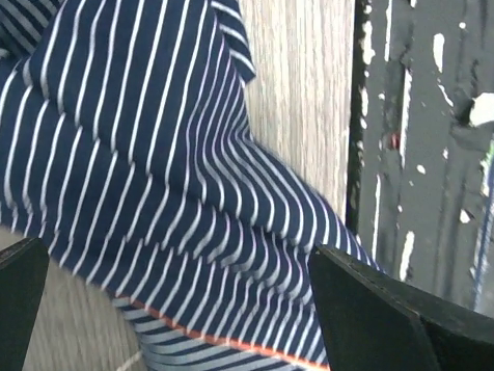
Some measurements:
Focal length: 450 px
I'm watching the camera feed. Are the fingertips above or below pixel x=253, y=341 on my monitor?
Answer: above
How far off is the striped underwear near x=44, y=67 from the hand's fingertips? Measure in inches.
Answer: 2.8 inches
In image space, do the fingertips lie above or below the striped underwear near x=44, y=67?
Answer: below
